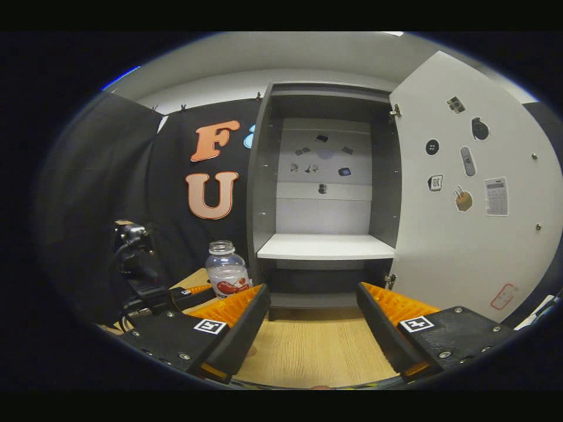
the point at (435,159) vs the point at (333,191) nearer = The point at (435,159).
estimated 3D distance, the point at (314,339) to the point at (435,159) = 585 millimetres.
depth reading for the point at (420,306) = 68 millimetres.
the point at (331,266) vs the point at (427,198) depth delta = 433 millimetres.
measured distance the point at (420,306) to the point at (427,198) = 293 millimetres.
